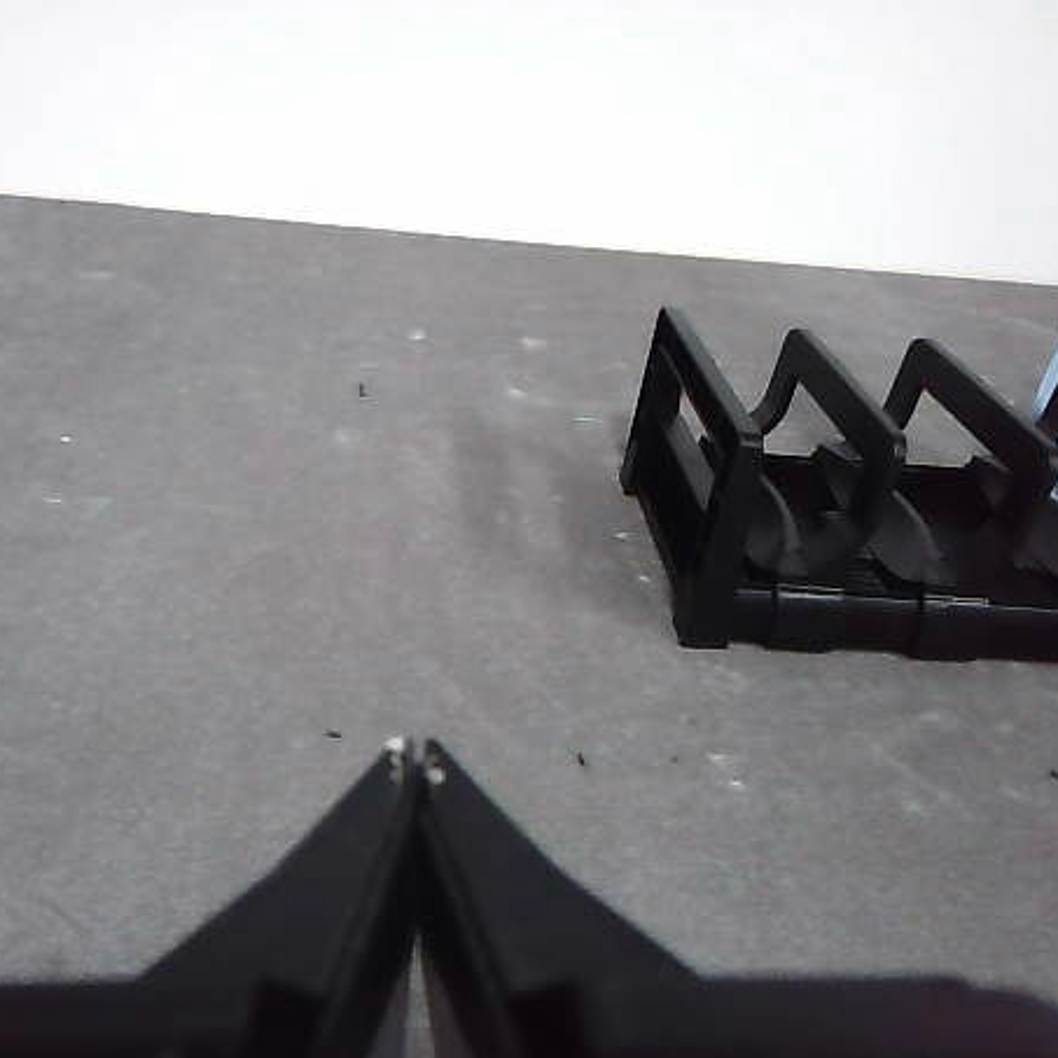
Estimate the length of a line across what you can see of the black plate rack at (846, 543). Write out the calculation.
Actual size ≈ 16.2 cm
Opposite edges: (621, 474), (1053, 498)
Size in the image = √((1053 - 621)² + (498 - 474)²) = 433 px
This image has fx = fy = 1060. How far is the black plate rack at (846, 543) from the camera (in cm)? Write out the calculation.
Depth = focal length · actual size / size in the image = 1060 · 16.2 / 433 = 39.7 cm
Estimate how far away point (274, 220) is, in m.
0.745
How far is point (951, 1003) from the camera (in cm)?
5.5
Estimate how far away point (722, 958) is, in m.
0.258
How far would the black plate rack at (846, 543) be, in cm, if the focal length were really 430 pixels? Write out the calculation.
Depth = focal length · actual size / size in the image = 430 · 16.2 / 433 = 16.1 cm
